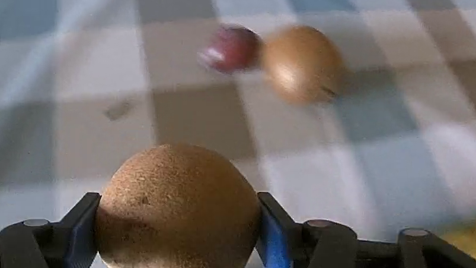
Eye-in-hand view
Operator: Suppose a cable pulls the dark red fruit at <231, 51> and the kiwi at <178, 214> toward the lens at the same speed. Does the kiwi arrive first?
Robot: Yes.
Operator: To make the kiwi as far from the camera as the dark red fruit at <231, 51>, which way would the kiwi need to move, toward the camera or away from the camera?
Robot: Away from the camera.
Operator: Using top-left origin pixel coordinates, which of the dark red fruit at <231, 51> or the kiwi has the maximum vertical coordinate?
Robot: The kiwi.
